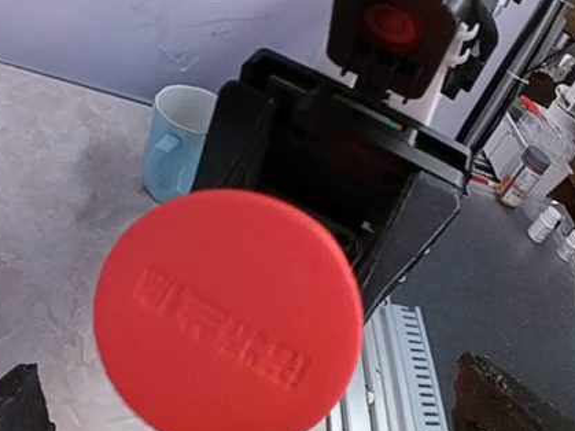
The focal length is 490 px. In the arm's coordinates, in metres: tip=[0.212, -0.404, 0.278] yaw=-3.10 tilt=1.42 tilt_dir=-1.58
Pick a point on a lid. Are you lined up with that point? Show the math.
Lid: pixel (229, 317)
Spot straight below the gripper: (250, 392)
Gap right in the picture ≈ -0.011 m
Gap up in the picture ≈ 0.002 m
Picture right, in the arm's axes = (cos(yaw), sin(yaw)) = (cos(-3.10), sin(-3.10)) = (-0.999, -0.042)
Picture up, in the arm's axes = (-sin(yaw), cos(yaw)) = (0.042, -0.999)
Move = gap right * picture right + gap up * picture up = -0.011 * (-0.999, -0.042) + 0.002 * (0.042, -0.999) = (0.011, -0.002) m
Goal = tip + move = (0.212, -0.404) + (0.011, -0.002) = (0.223, -0.406) m
Length of the move = sqrt(0.011^2 + (-0.002)^2) = 0.011 m
Lined up (within 0.02 m)? 0.011 < 0.02, so yes
